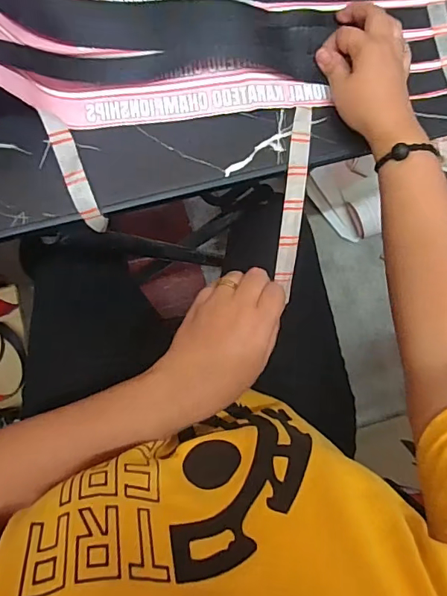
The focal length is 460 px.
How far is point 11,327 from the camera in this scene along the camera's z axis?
86.8cm

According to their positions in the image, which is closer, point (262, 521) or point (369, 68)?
point (262, 521)

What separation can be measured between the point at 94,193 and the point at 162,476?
25.4 cm

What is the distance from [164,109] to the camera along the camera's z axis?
44.2 centimetres

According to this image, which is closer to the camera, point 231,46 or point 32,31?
point 32,31

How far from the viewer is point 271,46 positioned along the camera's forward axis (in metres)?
0.450

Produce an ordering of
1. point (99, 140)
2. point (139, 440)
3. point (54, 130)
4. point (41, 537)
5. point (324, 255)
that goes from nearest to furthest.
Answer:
point (41, 537)
point (139, 440)
point (54, 130)
point (99, 140)
point (324, 255)

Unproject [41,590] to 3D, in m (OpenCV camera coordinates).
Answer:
(-0.088, 0.142, 0.222)

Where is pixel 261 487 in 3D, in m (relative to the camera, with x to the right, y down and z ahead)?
(0.024, 0.119, 0.287)

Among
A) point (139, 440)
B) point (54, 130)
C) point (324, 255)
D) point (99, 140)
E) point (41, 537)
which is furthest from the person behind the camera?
point (324, 255)

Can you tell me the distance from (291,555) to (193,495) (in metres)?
0.073

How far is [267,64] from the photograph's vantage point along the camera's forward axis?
0.448m

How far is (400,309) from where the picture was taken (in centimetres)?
39.7

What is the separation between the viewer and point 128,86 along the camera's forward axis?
0.436 m

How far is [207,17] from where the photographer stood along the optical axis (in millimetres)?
448

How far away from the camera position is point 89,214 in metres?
0.418

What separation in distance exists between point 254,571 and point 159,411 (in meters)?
0.134

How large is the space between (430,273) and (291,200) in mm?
138

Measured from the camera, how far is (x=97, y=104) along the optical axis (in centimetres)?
43.1

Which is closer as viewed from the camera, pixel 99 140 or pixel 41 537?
pixel 41 537

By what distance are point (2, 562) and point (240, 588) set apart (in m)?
0.122

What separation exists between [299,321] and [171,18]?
0.380 metres

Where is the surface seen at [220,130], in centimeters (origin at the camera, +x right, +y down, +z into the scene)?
(-0.3, -16.2, 44.4)
